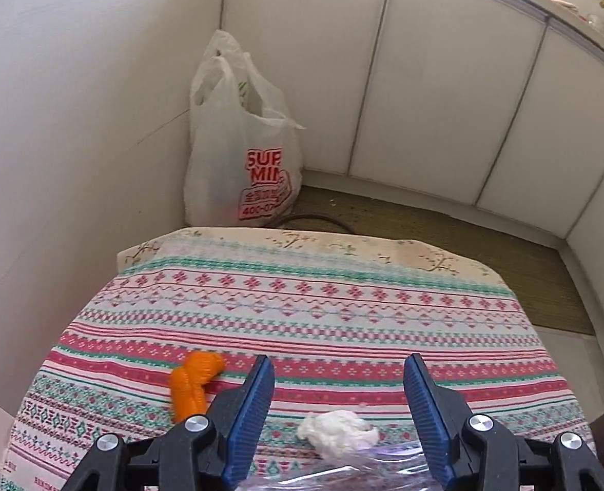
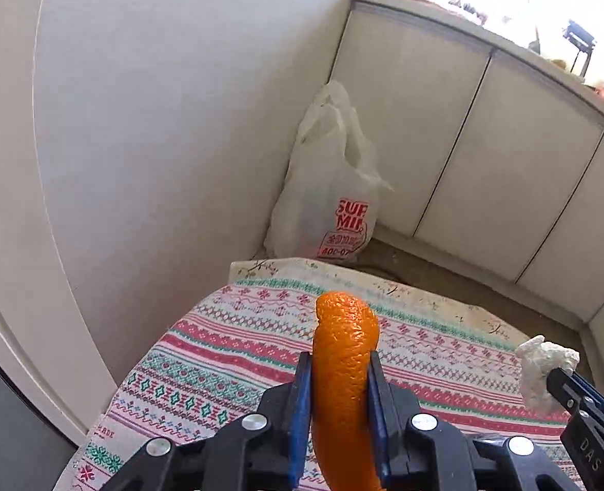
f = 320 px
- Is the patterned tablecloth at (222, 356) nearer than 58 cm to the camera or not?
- Yep.
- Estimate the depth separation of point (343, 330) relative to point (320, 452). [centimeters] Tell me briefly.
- 2.5 cm, approximately.
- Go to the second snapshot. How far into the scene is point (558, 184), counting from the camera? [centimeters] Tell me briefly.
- Somewhere near 68.0 cm.
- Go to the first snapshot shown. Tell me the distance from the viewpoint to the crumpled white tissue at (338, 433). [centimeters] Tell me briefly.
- 20.0 cm from the camera.
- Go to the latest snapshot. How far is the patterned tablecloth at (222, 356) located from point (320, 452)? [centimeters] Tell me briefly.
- About 25.7 cm apart.
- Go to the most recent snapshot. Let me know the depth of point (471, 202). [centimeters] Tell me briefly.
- Approximately 82.9 cm.
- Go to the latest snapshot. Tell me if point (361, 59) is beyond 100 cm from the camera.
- Nope.
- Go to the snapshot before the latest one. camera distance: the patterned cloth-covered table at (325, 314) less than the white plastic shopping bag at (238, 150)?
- Yep.
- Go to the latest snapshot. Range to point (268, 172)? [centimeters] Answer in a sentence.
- Point (268, 172) sits about 72.9 cm away.
